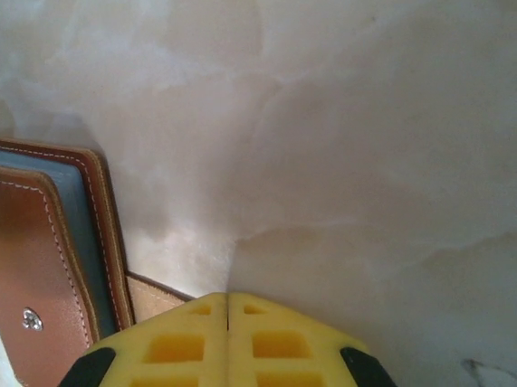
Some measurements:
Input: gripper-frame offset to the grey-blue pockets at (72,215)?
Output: 4.2 centimetres to the left, 2.1 centimetres up, 1.2 centimetres forward
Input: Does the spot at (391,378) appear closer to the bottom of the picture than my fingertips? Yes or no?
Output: Yes
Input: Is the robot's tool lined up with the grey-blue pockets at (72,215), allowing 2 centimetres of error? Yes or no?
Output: No
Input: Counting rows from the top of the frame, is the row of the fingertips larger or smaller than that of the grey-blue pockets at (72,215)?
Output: Larger
